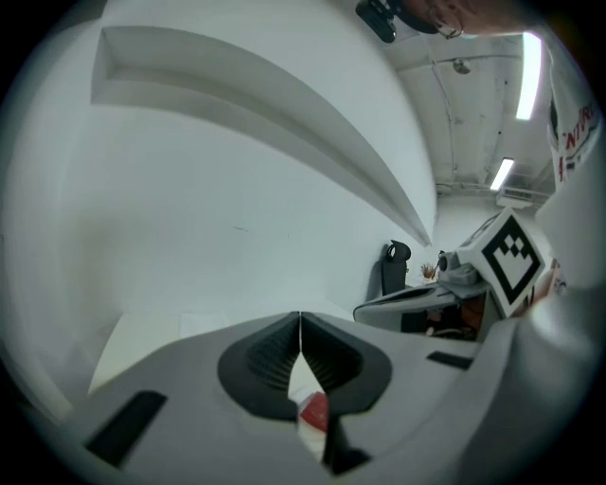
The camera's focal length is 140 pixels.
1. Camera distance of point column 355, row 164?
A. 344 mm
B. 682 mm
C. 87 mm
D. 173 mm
B
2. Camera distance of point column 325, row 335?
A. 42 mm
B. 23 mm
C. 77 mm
C
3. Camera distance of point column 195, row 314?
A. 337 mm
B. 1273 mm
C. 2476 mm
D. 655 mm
A
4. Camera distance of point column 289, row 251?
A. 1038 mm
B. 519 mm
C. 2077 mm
B
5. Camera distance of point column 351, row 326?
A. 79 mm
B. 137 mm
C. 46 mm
A
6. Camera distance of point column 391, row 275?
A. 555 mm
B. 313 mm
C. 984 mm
C
